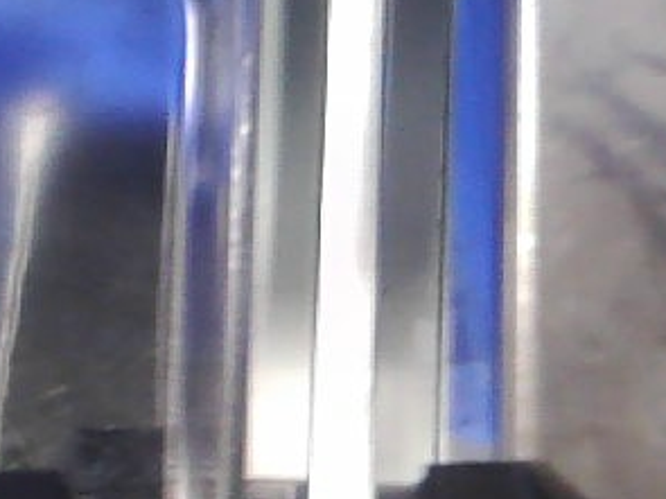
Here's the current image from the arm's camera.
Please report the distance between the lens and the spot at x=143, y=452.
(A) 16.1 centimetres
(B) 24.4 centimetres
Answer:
(A) 16.1 centimetres
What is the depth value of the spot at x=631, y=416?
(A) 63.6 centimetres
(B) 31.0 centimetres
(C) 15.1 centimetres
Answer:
(C) 15.1 centimetres
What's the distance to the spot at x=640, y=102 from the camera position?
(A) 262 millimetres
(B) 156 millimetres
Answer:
(B) 156 millimetres
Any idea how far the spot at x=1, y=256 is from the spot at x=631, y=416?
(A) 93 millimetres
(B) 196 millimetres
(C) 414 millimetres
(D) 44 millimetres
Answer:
(A) 93 millimetres
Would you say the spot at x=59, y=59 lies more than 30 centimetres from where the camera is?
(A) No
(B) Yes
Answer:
(A) No
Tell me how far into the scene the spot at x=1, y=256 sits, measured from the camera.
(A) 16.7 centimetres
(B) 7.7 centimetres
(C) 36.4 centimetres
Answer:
(A) 16.7 centimetres
